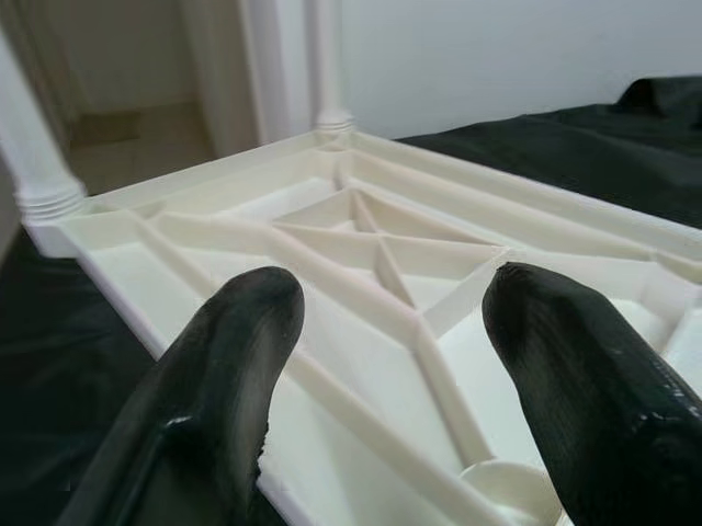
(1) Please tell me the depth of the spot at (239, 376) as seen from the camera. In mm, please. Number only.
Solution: 66
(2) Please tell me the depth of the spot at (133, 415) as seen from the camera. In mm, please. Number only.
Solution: 59
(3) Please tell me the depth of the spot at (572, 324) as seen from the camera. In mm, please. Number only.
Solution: 70
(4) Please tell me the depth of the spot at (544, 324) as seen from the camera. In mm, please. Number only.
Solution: 75
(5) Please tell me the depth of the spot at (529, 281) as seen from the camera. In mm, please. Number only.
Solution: 84
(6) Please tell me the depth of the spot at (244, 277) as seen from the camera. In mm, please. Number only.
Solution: 92
